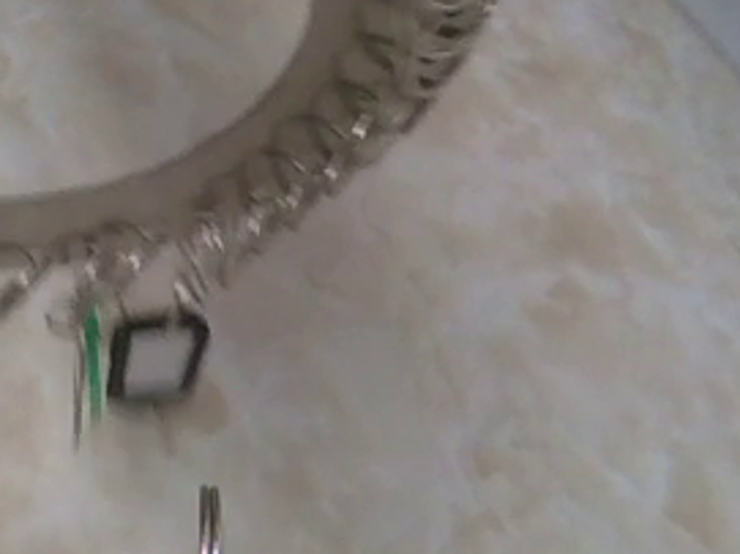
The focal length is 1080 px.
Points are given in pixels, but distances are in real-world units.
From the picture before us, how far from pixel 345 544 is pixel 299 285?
0.320 ft

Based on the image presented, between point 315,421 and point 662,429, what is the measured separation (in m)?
0.15

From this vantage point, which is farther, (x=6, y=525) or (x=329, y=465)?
(x=329, y=465)

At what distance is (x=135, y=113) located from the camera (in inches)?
15.67

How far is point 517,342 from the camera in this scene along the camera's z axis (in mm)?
420

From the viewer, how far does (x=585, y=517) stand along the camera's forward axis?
38.0cm

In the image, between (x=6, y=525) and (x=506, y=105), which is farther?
(x=506, y=105)

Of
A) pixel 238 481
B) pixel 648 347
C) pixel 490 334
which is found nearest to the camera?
pixel 238 481

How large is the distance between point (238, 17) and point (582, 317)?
193 mm

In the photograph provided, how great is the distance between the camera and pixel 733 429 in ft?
1.47

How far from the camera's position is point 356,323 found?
385 millimetres

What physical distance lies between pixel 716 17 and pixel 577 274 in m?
0.30

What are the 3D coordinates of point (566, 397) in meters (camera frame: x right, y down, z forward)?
(0.071, 0.044, 0.412)

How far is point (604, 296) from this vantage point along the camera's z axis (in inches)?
18.21

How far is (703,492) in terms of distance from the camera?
1.363ft

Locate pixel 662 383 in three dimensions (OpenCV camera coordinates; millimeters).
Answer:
(113, 42, 444)

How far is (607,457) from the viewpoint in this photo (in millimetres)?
403

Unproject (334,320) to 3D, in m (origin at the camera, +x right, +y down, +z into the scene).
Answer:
(-0.013, 0.015, 0.381)

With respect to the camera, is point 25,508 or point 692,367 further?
point 692,367

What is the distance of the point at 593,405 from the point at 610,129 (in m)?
0.18

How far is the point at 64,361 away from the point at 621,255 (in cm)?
26.4

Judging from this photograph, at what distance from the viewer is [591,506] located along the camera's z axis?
0.39 metres

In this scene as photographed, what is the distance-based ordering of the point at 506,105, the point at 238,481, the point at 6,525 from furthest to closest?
the point at 506,105
the point at 238,481
the point at 6,525
